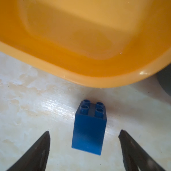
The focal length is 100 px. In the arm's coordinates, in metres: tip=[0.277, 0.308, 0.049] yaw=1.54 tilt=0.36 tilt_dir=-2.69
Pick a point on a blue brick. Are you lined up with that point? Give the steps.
Blue brick: pixel (88, 130)
Where the gripper would land: (84, 134)
Offset right in the image ≈ 0.004 m
Offset up in the image ≈ 0.005 m
Image right, in the arm's axes = (cos(yaw), sin(yaw)) = (cos(1.54), sin(1.54)) = (0.031, 1.000)
Image up, in the arm's axes = (-sin(yaw), cos(yaw)) = (-1.000, 0.031)
Move = offset right × image right + offset up × image up = 0.004 × (0.031, 1.000) + 0.005 × (-1.000, 0.031) = (-0.005, 0.004) m
Goal = tip + move = (0.277, 0.308) + (-0.005, 0.004) = (0.272, 0.312) m
Length of the move = √((-0.005)² + 0.004²) = 0.006 m
Lined up (within 0.02 m)? 0.006 < 0.02, so yes
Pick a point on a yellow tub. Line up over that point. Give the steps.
Yellow tub: pixel (94, 80)
Where the gripper would land: (84, 134)
Offset right in the image ≈ 0.011 m
Offset up in the image ≈ 0.057 m
Image right, in the arm's axes = (cos(yaw), sin(yaw)) = (cos(1.54), sin(1.54)) = (0.031, 1.000)
Image up, in the arm's axes = (-sin(yaw), cos(yaw)) = (-1.000, 0.031)
Move = offset right × image right + offset up × image up = 0.011 × (0.031, 1.000) + 0.057 × (-1.000, 0.031) = (-0.057, 0.013) m
Goal = tip + move = (0.277, 0.308) + (-0.057, 0.013) = (0.220, 0.321) m
Length of the move = √((-0.057)² + 0.013²) = 0.058 m
Lined up already (within 0.02 m)? 0.058 ≥ 0.02, so no
